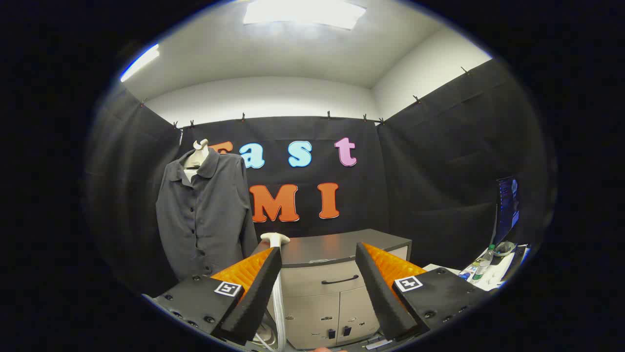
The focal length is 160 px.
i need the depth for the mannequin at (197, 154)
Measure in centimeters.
55.1 cm
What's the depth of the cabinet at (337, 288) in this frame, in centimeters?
43.4 cm
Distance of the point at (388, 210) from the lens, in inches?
54.3 in
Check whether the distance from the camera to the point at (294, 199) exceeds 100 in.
nope
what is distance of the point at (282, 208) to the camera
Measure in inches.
48.6 in
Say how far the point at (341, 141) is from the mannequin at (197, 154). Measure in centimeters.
117.4 cm
